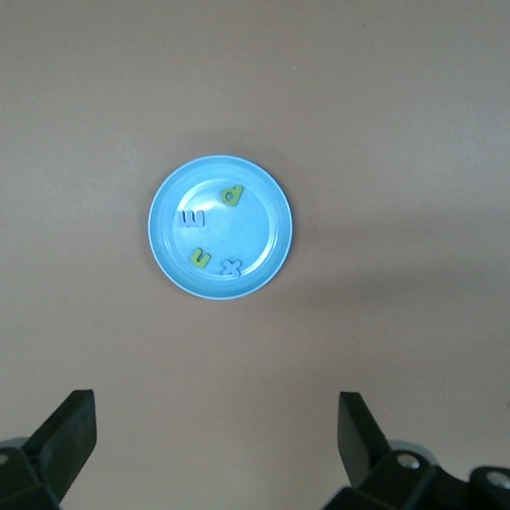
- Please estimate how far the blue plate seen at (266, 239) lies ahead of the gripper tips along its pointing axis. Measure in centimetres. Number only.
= 43
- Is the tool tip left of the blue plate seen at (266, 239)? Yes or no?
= Yes.
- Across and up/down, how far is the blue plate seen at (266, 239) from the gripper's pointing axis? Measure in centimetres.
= 4 to the right; 5 up
